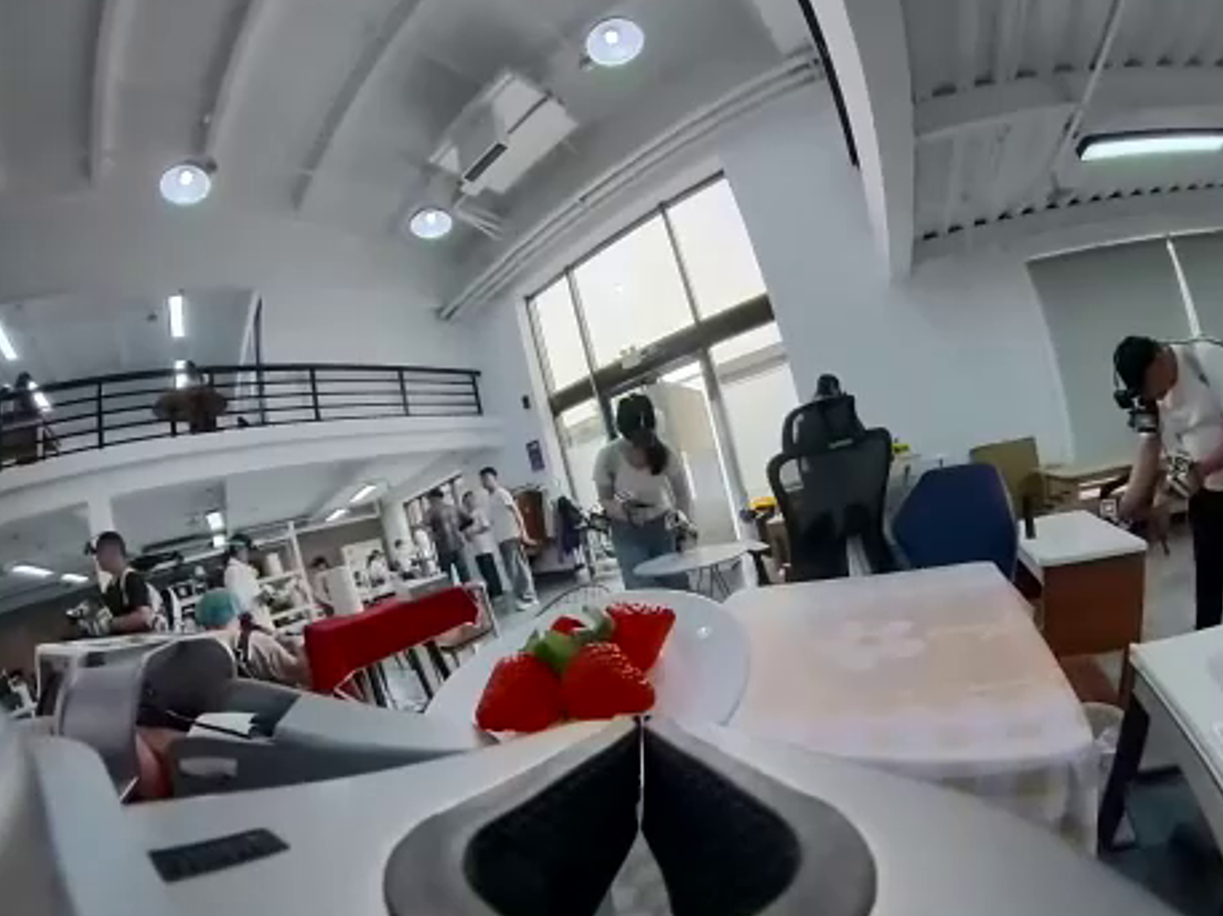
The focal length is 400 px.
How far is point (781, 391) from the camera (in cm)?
424.4
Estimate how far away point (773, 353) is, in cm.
420.8
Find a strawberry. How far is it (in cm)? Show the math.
Location: (599, 687)
Edges: (560, 687), (642, 674)
Apparent span = sqrt((642 - 560)**2 + (687 - 674)**2) = 83 px
True span ~ 2.8 cm
Depth = focal length * true span / apparent span = 400 * 2.8 / 83 = 13.5 cm
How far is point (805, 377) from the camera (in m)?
3.704
